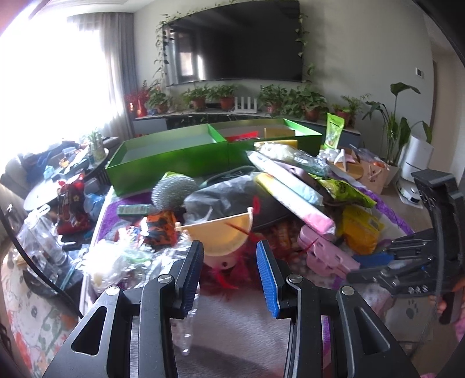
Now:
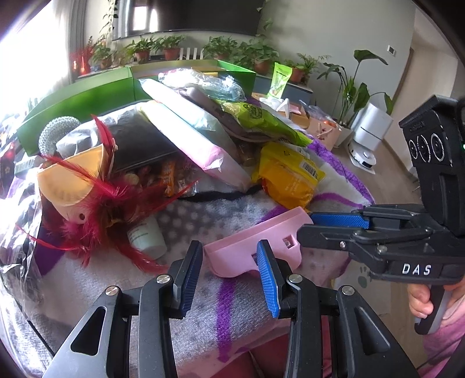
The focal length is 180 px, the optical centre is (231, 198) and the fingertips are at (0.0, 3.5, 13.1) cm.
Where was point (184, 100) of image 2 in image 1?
[294, 178]
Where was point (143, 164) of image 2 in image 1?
[266, 225]
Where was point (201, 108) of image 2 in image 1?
[308, 185]
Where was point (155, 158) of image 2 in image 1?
[274, 220]
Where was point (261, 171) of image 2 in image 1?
[344, 229]
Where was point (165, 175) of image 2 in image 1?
[280, 233]
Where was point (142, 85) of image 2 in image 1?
[249, 157]
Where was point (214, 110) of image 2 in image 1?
[315, 186]
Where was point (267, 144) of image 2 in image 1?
[345, 207]
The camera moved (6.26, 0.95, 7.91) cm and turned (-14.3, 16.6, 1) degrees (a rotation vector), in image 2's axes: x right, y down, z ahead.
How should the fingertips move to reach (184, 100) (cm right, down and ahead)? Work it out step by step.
In image 1: (294, 178)
Lens distortion: too large to triangulate
Depth by eye ~ 14.8 cm
Right of the camera ~ -4.5 cm
Down from the camera ~ -9.3 cm
Offset = (right, down, depth) - fingertips = (-4.5, -9.3, 14.8) - (0.0, 3.5, 13.1) = (-4.5, -12.8, 1.7) cm
Between the fingers? no
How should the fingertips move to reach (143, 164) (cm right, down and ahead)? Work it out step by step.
In image 1: (266, 225)
Lens distortion: too large to triangulate
Depth by eye ~ 15.7 cm
Right of the camera ~ -8.6 cm
Down from the camera ~ -3.3 cm
Offset = (right, down, depth) - fingertips = (-8.6, -3.3, 15.7) - (0.0, 3.5, 13.1) = (-8.6, -6.8, 2.6) cm
Between the fingers? no
